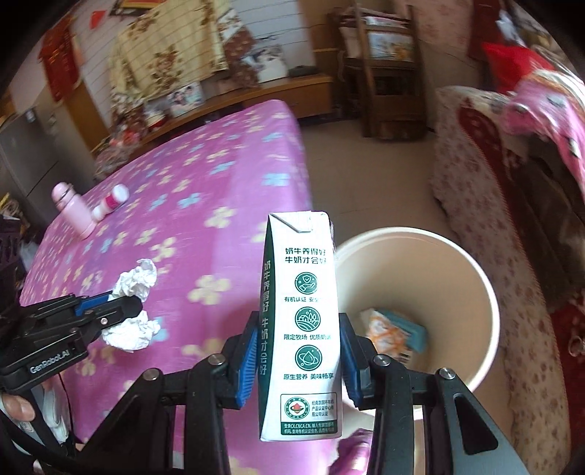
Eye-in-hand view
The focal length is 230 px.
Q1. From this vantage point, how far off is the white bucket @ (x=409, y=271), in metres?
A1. Roughly 0.355 metres from the viewpoint.

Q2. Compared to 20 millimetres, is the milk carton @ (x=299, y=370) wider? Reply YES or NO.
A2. YES

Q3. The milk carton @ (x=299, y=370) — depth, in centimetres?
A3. It's 8.4 centimetres away.

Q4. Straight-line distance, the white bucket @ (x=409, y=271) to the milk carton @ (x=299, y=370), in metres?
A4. My estimate is 0.334 metres.

